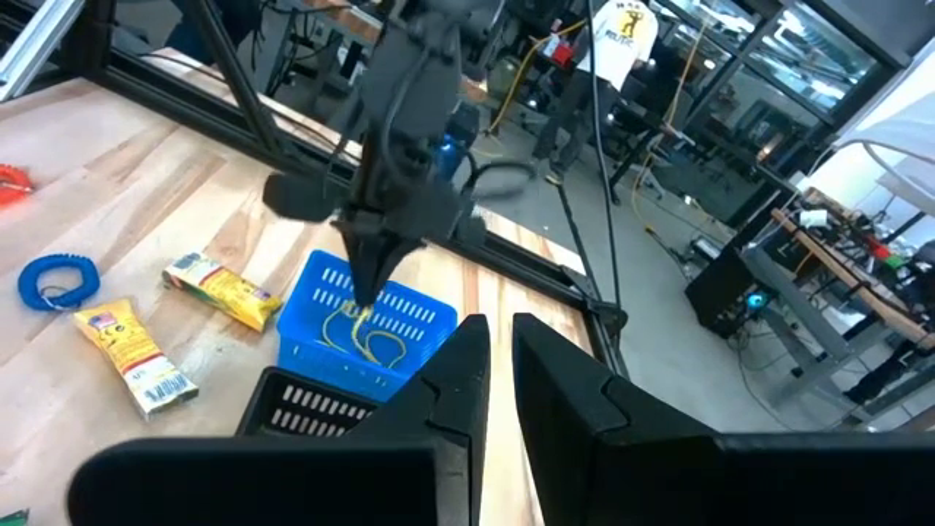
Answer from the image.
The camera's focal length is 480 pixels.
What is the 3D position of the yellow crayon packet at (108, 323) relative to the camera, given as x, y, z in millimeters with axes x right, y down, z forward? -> (-248, 45, 327)
